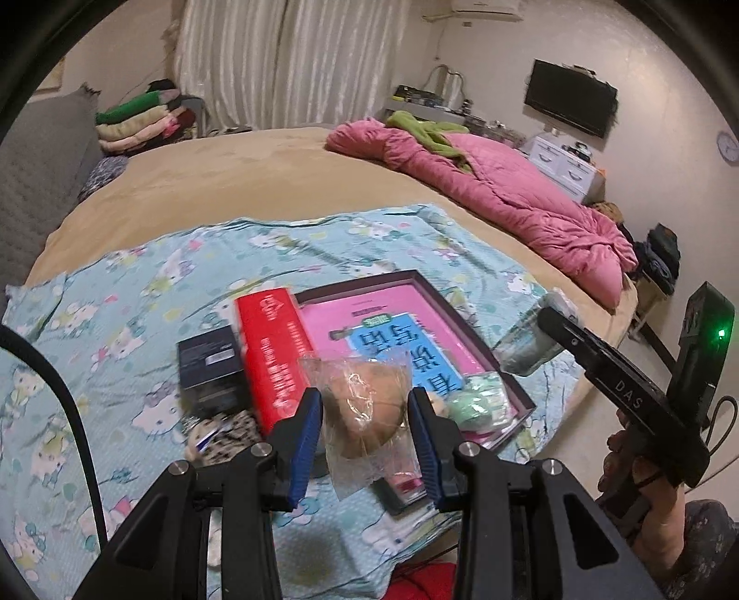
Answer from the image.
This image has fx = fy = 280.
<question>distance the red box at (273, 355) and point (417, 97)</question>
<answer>roughly 343.7 cm</answer>
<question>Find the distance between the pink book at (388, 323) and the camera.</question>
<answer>roughly 41.7 cm</answer>
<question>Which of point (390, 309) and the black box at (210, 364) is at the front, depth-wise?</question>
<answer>the black box at (210, 364)</answer>
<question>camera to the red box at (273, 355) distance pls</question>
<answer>roughly 25.6 cm</answer>
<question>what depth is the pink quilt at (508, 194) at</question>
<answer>roughly 75.9 cm</answer>
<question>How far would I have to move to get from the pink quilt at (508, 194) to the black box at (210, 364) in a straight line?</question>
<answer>roughly 91.1 cm</answer>
